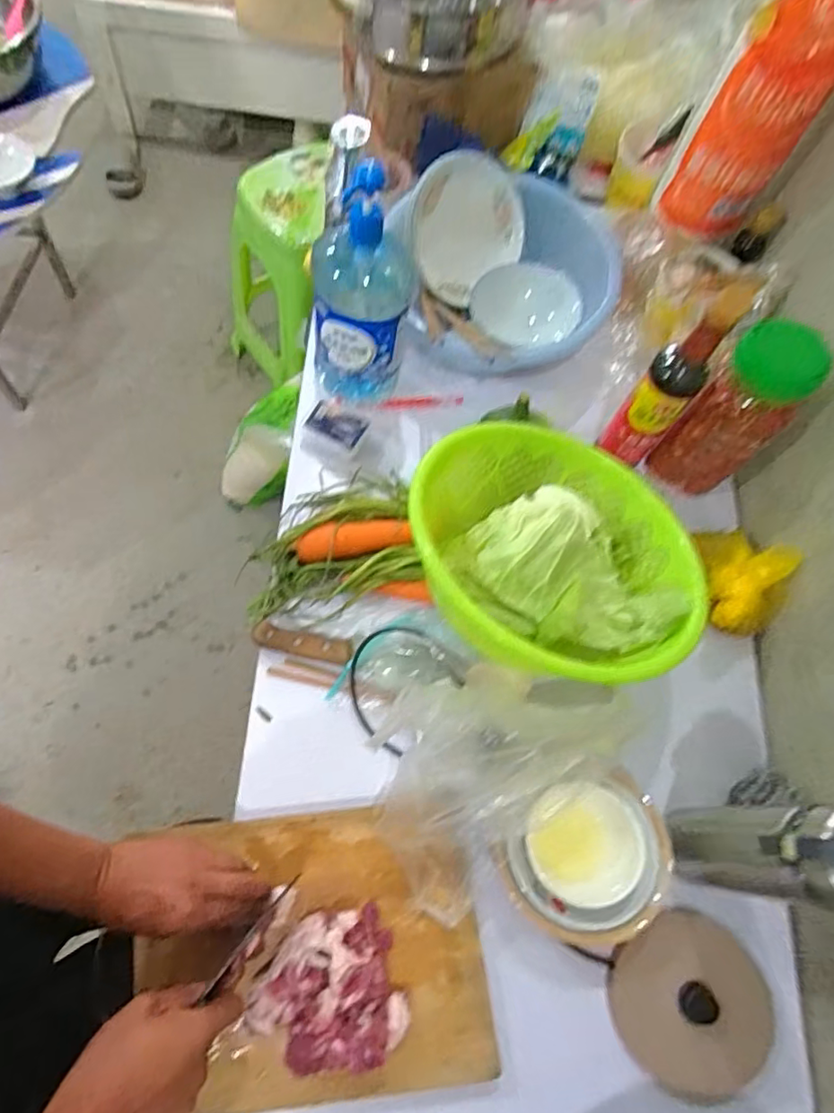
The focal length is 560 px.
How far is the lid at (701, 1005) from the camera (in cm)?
56.0
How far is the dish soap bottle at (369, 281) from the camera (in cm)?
67.8
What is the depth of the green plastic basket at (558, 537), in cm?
60.5
